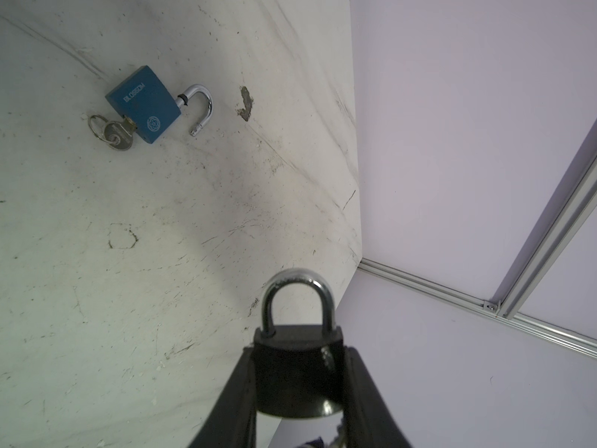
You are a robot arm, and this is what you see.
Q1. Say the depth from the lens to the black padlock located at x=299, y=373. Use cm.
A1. roughly 8.3 cm

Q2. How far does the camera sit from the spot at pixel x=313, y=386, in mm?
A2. roughly 84 mm

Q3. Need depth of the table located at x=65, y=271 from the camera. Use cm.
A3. roughly 17.6 cm

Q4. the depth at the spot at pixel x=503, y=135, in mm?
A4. roughly 418 mm

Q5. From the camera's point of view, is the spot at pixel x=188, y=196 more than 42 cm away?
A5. no

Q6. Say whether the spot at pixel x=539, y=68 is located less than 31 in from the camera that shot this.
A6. yes

